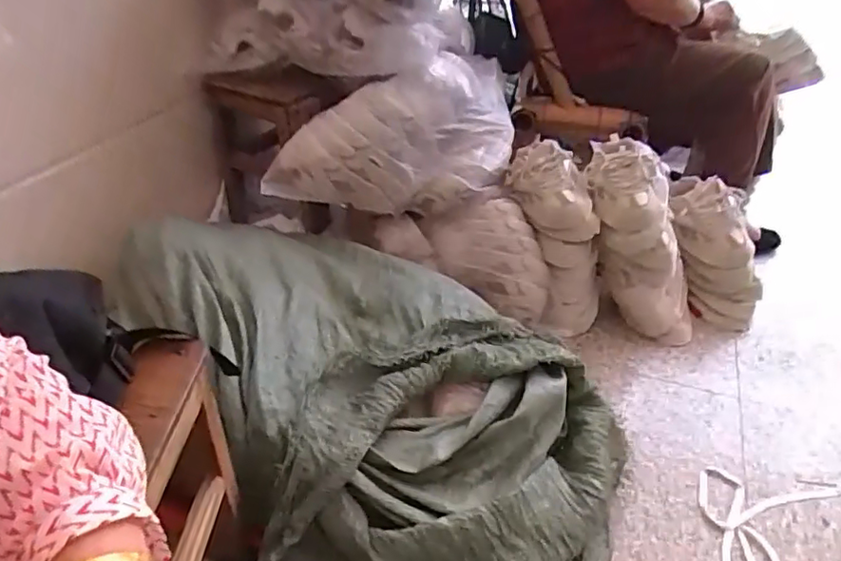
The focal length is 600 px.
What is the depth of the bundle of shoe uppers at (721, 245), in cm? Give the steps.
Opposite edges: (701, 179), (733, 331)
Actual span ≈ 34.6 cm
Span in pixels = sqrt((733 - 701)^2 + (331 - 179)^2) = 155 px
Distance from the camera = focal length * actual span / span in pixels = 600 * 34.6 / 155 = 133.9 cm
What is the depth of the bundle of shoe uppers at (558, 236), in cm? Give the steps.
Opposite edges: (536, 140), (585, 332)
Actual span ≈ 39.9 cm
Span in pixels = sqrt((585 - 536)^2 + (332 - 140)^2) = 198 px
Distance from the camera = focal length * actual span / span in pixels = 600 * 39.9 / 198 = 120.9 cm
